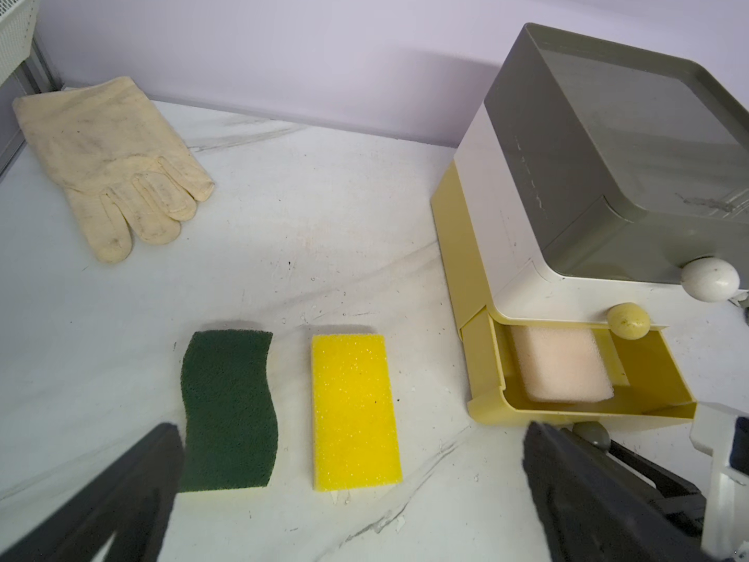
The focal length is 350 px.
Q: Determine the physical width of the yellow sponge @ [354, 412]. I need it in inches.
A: 2.8 in
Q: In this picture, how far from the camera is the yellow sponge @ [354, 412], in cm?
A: 29.7 cm
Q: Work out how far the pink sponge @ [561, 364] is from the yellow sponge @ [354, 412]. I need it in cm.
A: 18.5 cm
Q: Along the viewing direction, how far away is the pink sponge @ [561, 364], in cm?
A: 31.1 cm
